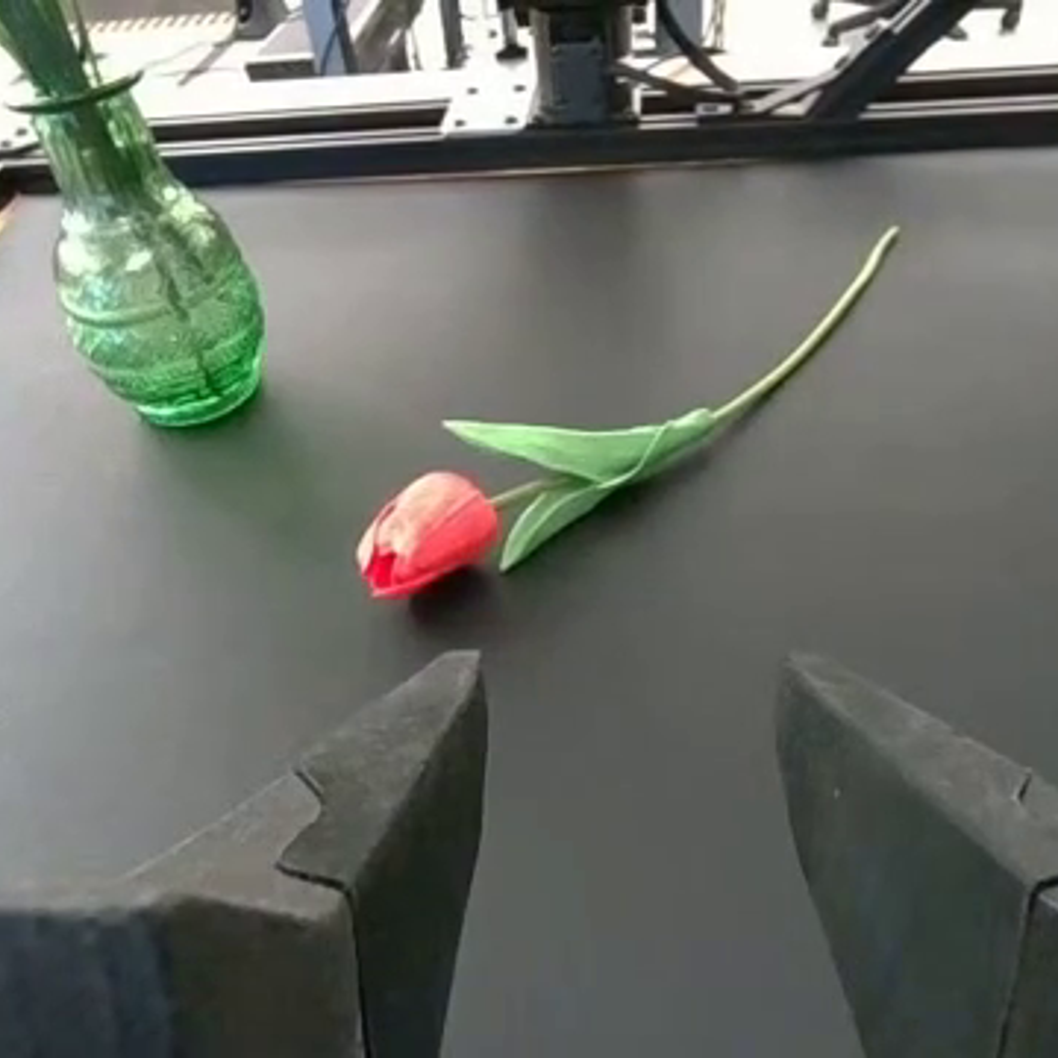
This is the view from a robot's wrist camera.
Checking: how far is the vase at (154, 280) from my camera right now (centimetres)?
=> 35.8 centimetres
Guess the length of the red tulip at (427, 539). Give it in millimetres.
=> 44 millimetres
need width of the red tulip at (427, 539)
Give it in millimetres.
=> 29 millimetres
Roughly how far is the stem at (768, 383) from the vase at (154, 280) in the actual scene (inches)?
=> 9.4 inches
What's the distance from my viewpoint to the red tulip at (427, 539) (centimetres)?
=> 29.4 centimetres
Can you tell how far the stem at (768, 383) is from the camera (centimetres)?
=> 37.4 centimetres
